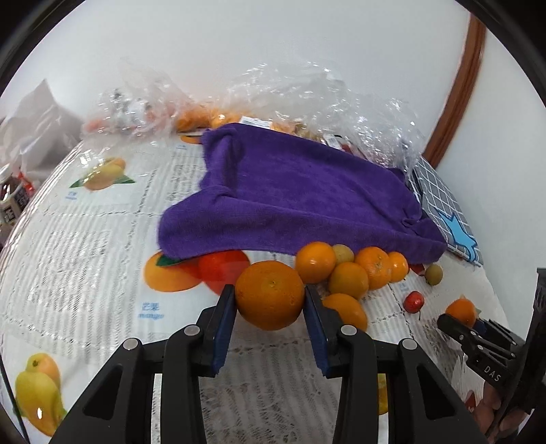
As the crow flies, the surface at (264,157) to the surface at (193,136) is 127 mm.
Relative to the surface at (170,293), the surface at (136,160) is further back by 93 mm.
Comparing how far the surface at (193,136) and the surface at (161,201) are from the camera, the farther is the surface at (193,136).
Of the surface at (441,319) and the surface at (264,157), the one with the larger depth is the surface at (264,157).
The scene depth at the surface at (175,398) is 42 mm.
The direct distance between the surface at (170,293) and the surface at (175,398) works out to 96 mm.
